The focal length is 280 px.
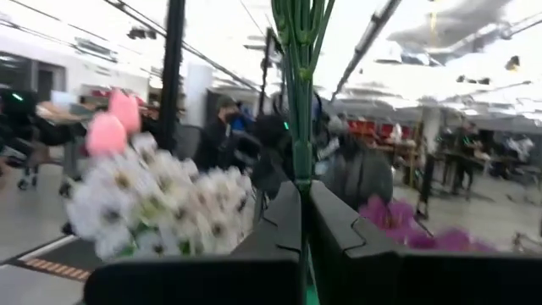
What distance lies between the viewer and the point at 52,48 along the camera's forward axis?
4.222 metres

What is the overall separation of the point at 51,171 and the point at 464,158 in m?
6.537

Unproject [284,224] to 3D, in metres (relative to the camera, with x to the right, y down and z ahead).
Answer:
(0.003, 0.019, 0.071)

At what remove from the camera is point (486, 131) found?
471.0cm

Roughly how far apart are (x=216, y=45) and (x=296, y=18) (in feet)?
16.171

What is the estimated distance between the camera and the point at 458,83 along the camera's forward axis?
458.4cm

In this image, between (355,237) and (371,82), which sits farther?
(371,82)

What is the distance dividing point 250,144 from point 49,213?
3.285m

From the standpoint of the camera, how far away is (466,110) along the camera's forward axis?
4.681m

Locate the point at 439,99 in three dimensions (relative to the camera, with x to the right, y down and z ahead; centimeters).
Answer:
(290.9, -88.9, 467.7)

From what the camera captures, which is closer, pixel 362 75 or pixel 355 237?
pixel 355 237

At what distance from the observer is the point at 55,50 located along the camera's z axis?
4234 millimetres

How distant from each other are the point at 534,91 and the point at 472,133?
108.4 centimetres

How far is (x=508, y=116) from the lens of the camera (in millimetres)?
4613

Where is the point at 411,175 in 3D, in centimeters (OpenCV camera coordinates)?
(252.4, 44.1, 490.5)

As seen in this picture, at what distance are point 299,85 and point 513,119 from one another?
6.128 m

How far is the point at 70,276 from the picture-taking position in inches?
71.02

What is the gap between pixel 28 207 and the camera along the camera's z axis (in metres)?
2.832

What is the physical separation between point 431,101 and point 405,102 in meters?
0.444

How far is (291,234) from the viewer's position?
66 mm
